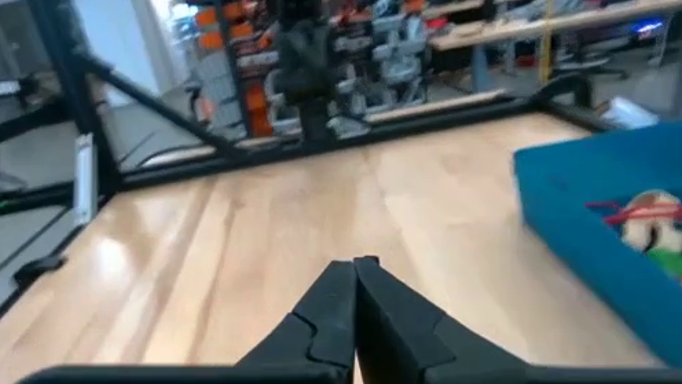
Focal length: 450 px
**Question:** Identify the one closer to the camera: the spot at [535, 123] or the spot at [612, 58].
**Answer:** spot at [535, 123]

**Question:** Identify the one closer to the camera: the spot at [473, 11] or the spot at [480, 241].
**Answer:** spot at [480, 241]

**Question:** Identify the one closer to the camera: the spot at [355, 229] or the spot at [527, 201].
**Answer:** spot at [527, 201]

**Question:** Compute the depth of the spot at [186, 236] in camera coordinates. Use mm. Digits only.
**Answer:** 538

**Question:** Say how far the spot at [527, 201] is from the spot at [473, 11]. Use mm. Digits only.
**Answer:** 2539

